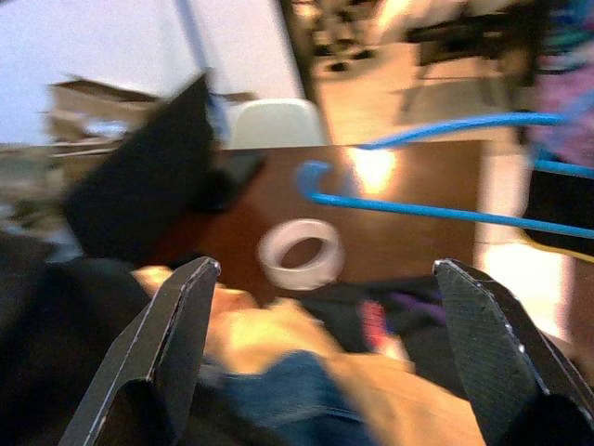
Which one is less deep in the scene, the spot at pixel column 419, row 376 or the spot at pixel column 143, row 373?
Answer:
I'd say the spot at pixel column 143, row 373.
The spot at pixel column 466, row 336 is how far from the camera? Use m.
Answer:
About 0.093 m from the camera.
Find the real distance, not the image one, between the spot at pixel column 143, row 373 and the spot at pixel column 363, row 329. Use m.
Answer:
That's roughly 0.255 m.
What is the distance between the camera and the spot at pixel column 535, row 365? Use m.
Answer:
It's roughly 0.067 m from the lens.
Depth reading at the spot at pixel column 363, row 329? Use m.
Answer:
Looks like 0.302 m.
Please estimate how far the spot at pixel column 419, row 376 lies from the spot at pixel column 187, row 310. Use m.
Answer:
It comes to 0.242 m.
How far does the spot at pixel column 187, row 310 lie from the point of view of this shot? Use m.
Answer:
Maybe 0.085 m.
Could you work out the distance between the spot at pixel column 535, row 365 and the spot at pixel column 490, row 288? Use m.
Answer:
That's roughly 0.021 m.
